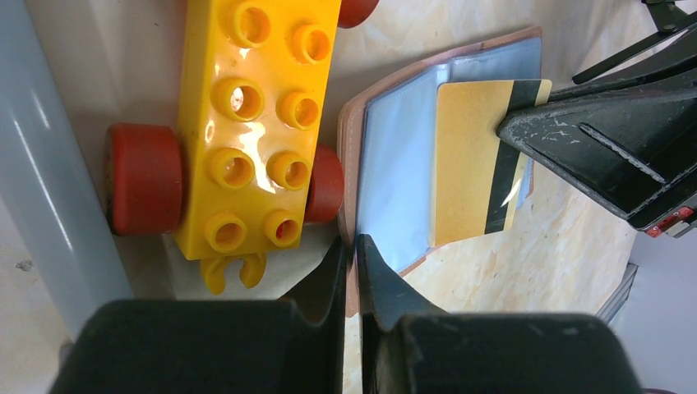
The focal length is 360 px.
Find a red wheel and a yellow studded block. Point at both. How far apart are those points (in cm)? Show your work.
Red wheel: pixel (144, 156), depth: about 7.6 cm
Yellow studded block: pixel (260, 41), depth: about 7.6 cm
Gap in the image plane: about 3.5 cm
Depth gap = 7.6 - 7.6 = 0.0 cm
Total distance = sqrt(gap in the image plane^2 + depth gap^2) = sqrt(3.5^2 + 0.0^2) = 3.5 cm
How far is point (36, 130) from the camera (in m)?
0.063
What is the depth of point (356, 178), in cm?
13.5
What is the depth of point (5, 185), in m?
0.066
